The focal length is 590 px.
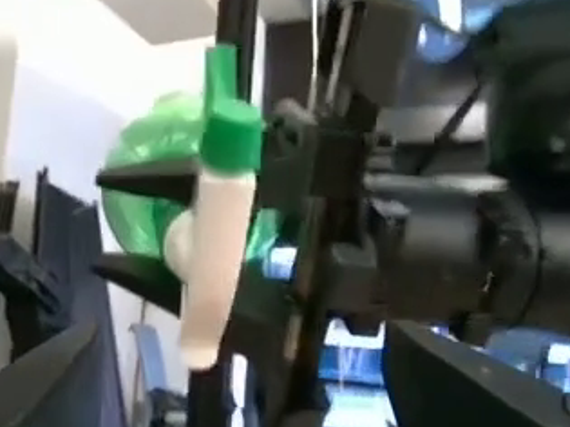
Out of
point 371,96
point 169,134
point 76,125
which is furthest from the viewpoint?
point 76,125

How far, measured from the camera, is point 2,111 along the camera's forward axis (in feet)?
8.375

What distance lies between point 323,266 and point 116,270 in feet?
0.247

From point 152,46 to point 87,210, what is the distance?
3.790 feet

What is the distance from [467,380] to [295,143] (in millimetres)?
135

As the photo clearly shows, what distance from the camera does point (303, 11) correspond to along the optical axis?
3.162 meters

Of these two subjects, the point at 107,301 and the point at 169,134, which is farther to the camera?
the point at 107,301

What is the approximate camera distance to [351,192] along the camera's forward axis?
20.4 centimetres

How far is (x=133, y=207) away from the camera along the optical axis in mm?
223

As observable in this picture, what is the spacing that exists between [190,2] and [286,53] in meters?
0.587

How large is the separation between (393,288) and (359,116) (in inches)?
2.41

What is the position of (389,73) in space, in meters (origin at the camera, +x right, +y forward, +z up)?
(0.032, 0.190, 0.043)

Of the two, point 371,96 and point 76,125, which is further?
point 76,125

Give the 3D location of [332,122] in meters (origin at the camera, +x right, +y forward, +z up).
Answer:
(0.015, 0.201, 0.030)

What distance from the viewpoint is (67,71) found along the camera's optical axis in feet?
9.547

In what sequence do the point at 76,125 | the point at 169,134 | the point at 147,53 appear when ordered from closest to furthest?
the point at 169,134 → the point at 76,125 → the point at 147,53

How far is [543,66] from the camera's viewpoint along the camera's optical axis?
0.827ft

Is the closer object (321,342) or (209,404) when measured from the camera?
(321,342)

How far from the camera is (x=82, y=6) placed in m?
3.021

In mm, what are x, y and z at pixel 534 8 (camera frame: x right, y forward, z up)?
(101, 261, 84)

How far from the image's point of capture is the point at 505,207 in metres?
0.231

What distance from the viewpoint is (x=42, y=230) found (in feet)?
8.409

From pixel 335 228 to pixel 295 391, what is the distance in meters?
0.064
